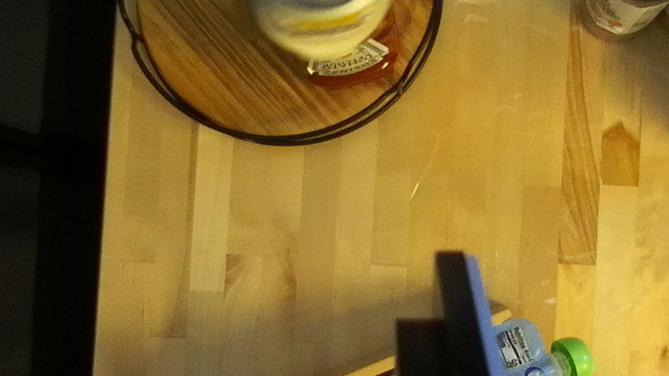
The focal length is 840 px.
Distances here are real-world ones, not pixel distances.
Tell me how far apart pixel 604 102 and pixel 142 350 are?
1.325 ft

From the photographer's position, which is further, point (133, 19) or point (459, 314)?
point (133, 19)

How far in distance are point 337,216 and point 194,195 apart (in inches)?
4.48

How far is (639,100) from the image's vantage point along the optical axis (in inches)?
24.55

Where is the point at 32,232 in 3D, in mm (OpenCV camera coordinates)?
(-307, 46, 862)

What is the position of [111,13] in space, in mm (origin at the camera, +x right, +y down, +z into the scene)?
(-260, -204, 996)

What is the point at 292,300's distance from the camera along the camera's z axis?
0.646 metres

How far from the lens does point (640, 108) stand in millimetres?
623

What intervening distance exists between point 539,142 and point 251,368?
28.1cm

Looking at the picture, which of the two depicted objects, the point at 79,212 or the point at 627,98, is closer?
the point at 627,98

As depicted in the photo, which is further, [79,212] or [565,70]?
[79,212]

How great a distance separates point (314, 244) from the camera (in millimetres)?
647

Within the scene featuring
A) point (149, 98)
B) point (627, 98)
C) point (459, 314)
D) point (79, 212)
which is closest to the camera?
point (459, 314)

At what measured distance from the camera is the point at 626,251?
0.617 m

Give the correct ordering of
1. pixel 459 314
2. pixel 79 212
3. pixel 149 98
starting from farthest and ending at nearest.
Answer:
1. pixel 79 212
2. pixel 149 98
3. pixel 459 314

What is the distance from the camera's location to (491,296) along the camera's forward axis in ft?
2.057

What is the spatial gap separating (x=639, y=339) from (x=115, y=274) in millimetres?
406

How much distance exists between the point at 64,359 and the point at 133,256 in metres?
0.327

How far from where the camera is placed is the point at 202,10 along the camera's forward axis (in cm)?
64.4

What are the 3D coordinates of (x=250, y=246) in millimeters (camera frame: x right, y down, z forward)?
(-65, 46, 653)

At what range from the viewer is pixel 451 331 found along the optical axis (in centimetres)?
12.0

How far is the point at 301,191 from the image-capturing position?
651mm

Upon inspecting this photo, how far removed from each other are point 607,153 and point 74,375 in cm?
63.8
